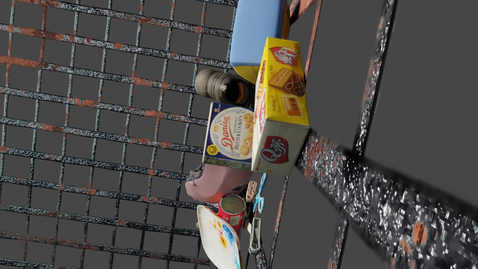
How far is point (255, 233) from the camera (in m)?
0.682
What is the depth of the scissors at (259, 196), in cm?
76.9
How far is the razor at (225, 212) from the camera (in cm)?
98.7
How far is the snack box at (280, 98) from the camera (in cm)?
56.0
